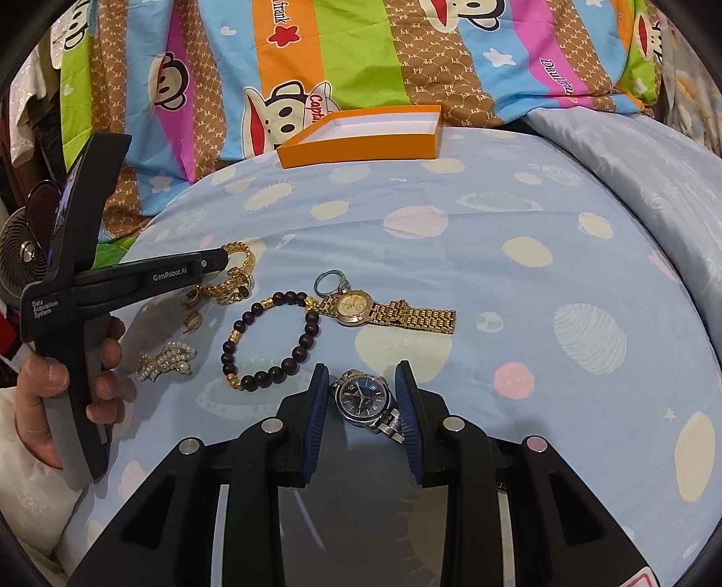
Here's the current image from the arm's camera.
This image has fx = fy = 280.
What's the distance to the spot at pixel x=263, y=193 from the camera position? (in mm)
298
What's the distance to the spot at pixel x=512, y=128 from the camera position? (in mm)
349
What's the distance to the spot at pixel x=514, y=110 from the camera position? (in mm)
327
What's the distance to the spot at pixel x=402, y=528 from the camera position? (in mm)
81
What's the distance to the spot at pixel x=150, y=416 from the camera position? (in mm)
134
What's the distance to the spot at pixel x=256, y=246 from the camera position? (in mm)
224
